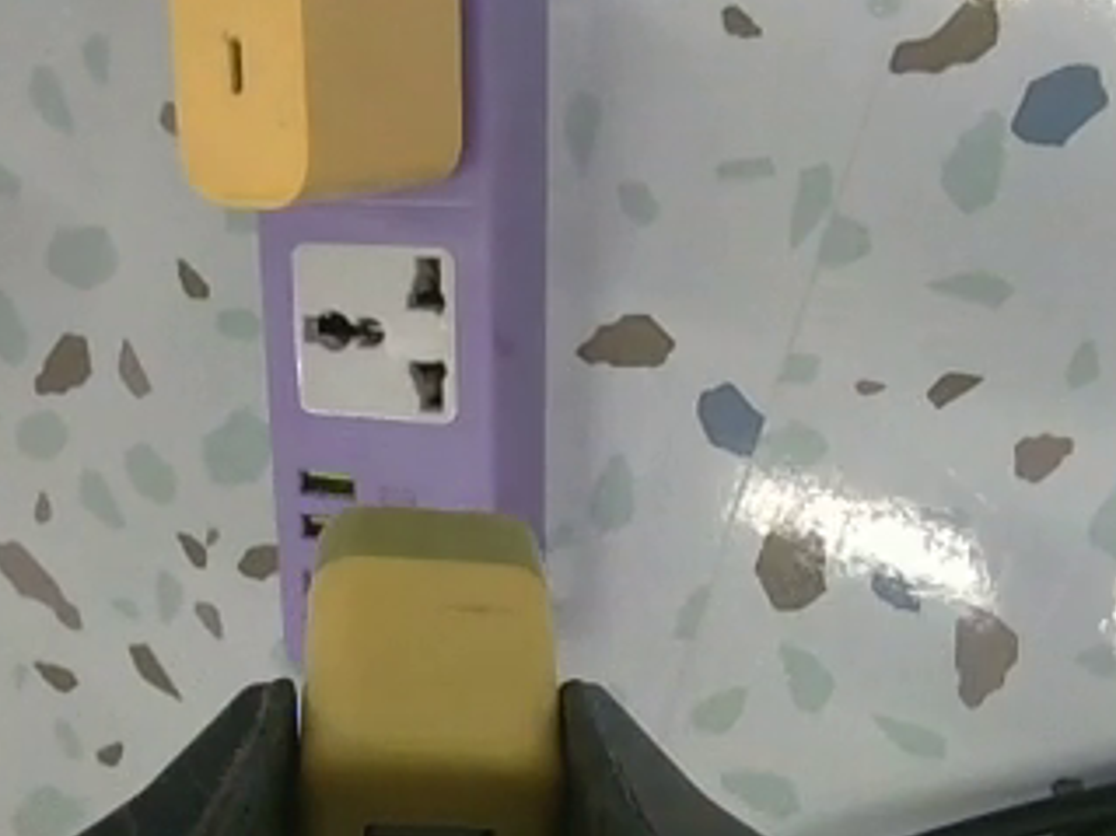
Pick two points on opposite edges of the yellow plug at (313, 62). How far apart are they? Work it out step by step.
Actual size ≈ 4.9 cm
Endpoints: (176, 62), (460, 62)
Size in the image = 460 − 176 = 284 px
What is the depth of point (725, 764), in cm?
30.2
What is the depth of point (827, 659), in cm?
28.6
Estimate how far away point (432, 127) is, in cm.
23.2
